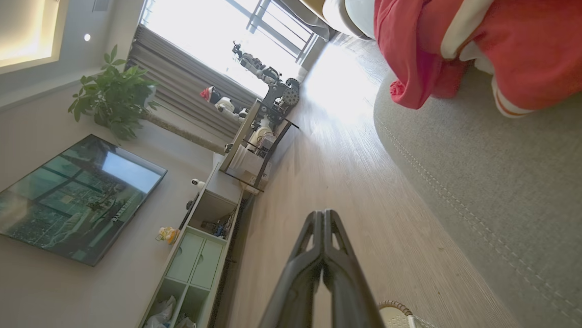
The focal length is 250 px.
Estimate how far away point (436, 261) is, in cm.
57.0
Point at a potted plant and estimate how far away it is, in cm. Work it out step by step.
Position in the image: (116, 92)
Edge pixels: (96, 122), (140, 70)
Size in the image = sqrt((140 - 96)^2 + (122 - 70)^2) = 68 px
True size: about 71.2 cm
Distance = focal length * true size / size in the image = 250 * 71.2 / 68 = 261.8 cm
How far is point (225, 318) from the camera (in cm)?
169.9
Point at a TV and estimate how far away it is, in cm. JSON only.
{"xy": [67, 209], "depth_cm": 178.2}
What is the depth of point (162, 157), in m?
2.714
